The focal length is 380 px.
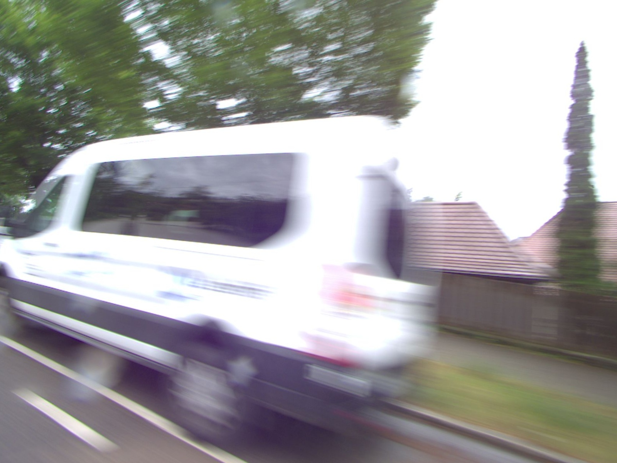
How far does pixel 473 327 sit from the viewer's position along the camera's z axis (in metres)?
7.76

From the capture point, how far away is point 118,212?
3764mm

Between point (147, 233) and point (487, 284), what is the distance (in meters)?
6.90

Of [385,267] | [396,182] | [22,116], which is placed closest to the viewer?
[385,267]

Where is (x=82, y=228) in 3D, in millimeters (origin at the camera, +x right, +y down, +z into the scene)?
(-2433, -29, 4174)

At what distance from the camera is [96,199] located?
13.9 feet

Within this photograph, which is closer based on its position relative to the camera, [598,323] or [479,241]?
[598,323]

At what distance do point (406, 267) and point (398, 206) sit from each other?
50 centimetres

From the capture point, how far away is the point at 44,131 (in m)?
9.21

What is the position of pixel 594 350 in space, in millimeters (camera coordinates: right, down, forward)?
(5170, 2058, 6680)

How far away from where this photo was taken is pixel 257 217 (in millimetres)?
2802

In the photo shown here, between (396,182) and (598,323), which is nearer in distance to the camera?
(396,182)

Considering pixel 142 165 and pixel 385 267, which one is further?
pixel 142 165

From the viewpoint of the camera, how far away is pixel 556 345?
7.01 meters

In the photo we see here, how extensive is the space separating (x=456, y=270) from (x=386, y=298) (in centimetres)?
652

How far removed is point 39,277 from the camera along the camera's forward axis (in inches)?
173

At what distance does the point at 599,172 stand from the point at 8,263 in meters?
10.00

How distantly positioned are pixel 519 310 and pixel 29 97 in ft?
39.2

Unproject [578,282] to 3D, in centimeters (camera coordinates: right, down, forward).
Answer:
(512, 93, 706)

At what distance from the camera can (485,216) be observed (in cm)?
985

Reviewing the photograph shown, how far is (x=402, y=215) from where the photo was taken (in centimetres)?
306

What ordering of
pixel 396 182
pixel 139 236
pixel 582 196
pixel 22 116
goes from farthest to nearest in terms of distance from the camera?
pixel 22 116
pixel 582 196
pixel 139 236
pixel 396 182

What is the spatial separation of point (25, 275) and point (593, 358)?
8905 millimetres
